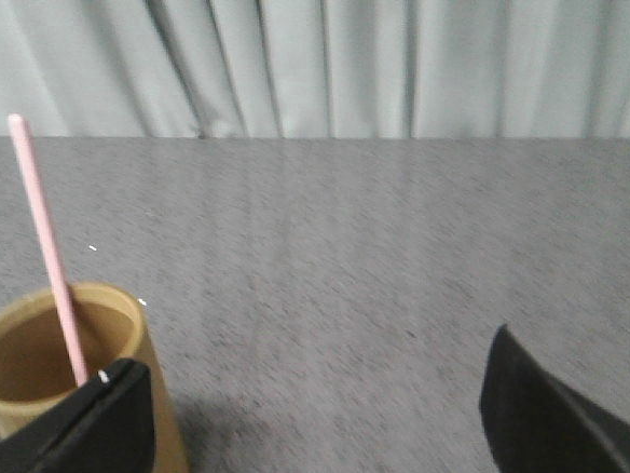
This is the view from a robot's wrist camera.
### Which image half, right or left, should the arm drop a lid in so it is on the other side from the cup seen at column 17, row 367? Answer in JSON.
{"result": "right"}

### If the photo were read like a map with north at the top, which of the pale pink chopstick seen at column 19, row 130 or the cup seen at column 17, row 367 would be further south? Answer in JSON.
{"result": "the cup"}

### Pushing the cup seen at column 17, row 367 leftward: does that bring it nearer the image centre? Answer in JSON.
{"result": "no"}

